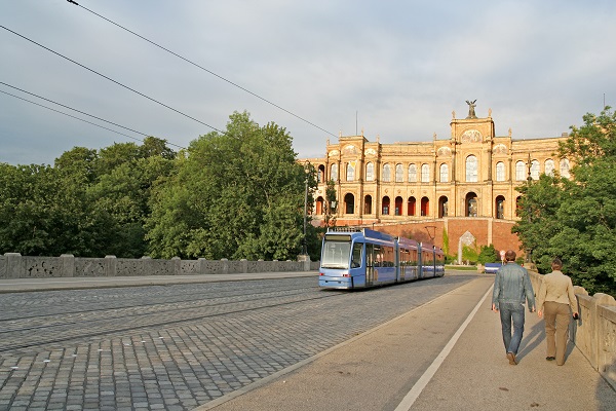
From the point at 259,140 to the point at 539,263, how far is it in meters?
30.9

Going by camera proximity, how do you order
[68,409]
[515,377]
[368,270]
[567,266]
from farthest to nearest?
1. [567,266]
2. [368,270]
3. [515,377]
4. [68,409]

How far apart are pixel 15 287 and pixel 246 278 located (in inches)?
577

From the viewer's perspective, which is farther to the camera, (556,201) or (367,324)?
(556,201)

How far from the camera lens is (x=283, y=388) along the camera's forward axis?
6.34 metres

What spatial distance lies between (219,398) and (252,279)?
86.3ft

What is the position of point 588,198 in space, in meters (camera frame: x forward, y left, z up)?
(30.86, -16.52, 0.39)

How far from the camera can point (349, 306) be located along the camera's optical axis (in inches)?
677

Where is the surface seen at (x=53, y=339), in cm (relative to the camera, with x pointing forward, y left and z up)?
(920, 446, -235)

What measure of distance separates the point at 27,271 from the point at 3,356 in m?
18.8

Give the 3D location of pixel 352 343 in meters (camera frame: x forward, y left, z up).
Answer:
(9.70, -0.83, -2.55)

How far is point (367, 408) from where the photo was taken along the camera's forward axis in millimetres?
5613

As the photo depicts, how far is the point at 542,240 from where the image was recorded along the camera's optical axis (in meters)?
43.0

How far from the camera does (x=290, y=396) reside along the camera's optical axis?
602cm

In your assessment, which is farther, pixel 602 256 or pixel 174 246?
pixel 174 246

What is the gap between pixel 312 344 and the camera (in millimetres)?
9711

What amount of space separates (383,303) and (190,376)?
12.8 meters

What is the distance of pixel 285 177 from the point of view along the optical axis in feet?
177

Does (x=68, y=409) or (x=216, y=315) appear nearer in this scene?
(x=68, y=409)

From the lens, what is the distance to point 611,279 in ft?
116

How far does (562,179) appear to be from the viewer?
129 ft

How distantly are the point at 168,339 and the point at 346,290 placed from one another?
1677cm

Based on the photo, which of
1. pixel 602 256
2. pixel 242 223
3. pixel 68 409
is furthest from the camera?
pixel 242 223
